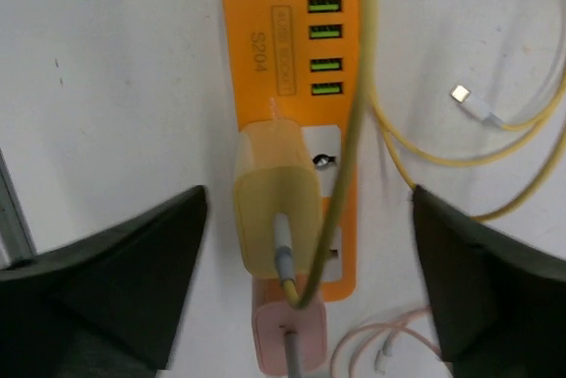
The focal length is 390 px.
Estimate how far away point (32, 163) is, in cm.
18.3
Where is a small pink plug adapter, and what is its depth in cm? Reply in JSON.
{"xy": [290, 336], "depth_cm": 14.5}
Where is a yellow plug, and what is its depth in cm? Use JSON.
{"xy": [277, 182], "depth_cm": 12.0}
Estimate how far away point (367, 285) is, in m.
0.241
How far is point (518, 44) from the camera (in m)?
0.189
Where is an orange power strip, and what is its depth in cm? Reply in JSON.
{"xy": [290, 11], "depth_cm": 14.0}
